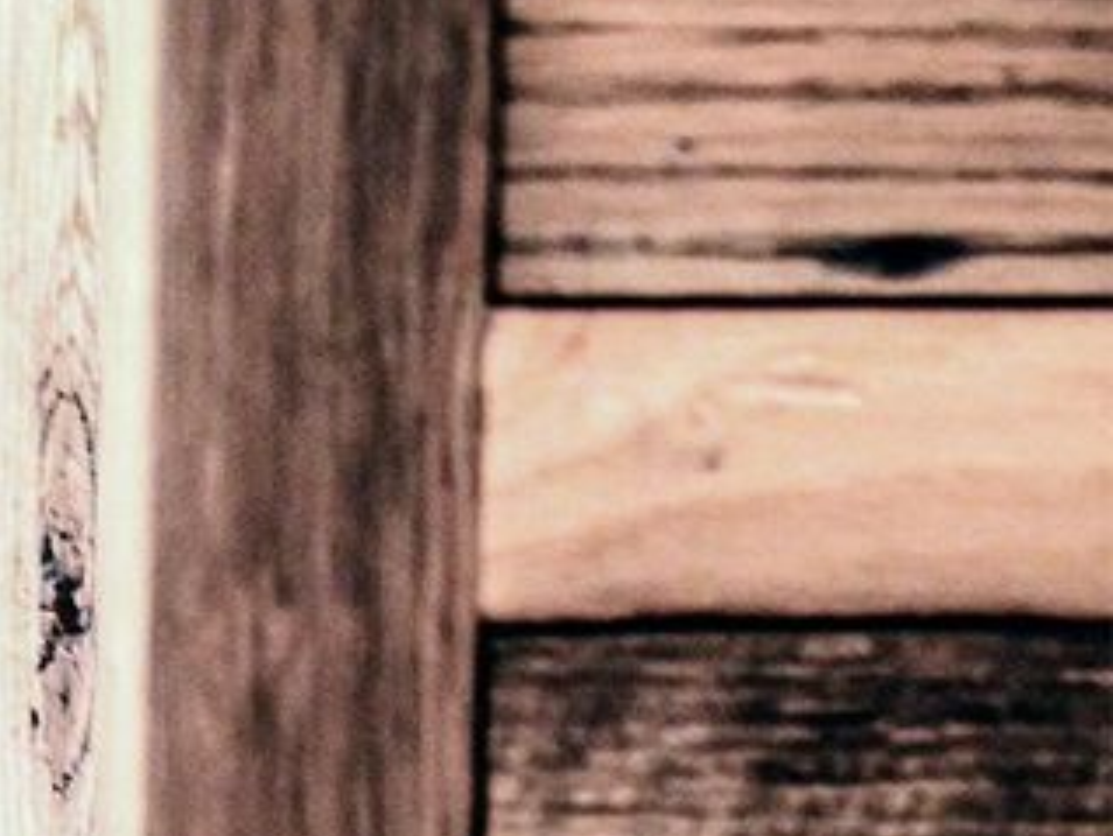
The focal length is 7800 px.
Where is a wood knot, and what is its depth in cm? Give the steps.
Pixel: (61, 589)
Opposite edges: (61, 788), (68, 383)
Size in pixels = sqrt((68 - 61)^2 + (788 - 383)^2) = 405 px
Physical size: about 6.7 cm
Depth = focal length * physical size / size in pixels = 7800 * 6.7 / 405 = 129.0 cm
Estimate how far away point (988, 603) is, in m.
1.24
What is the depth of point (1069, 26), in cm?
123.1
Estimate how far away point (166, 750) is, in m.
1.22
